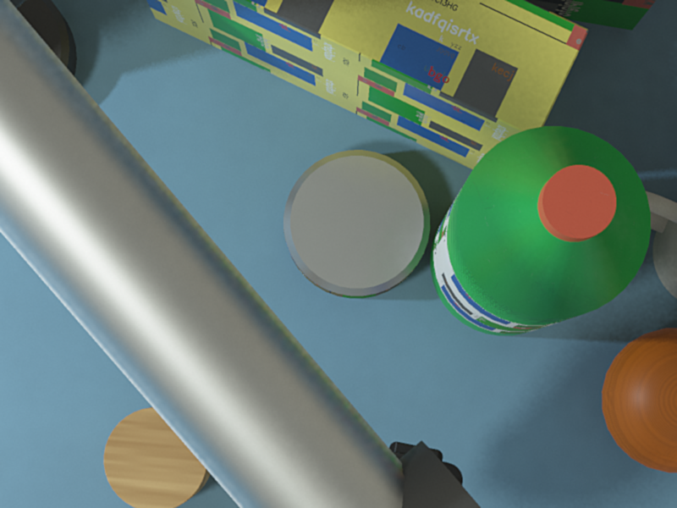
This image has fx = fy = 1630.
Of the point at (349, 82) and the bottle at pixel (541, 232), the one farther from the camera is the point at (349, 82).
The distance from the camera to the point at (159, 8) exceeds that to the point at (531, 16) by 5.5 in.
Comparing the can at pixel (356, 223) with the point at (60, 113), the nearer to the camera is the point at (60, 113).
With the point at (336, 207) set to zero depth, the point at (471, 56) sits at -5.3 in.
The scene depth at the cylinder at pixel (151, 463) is 36.1 in.
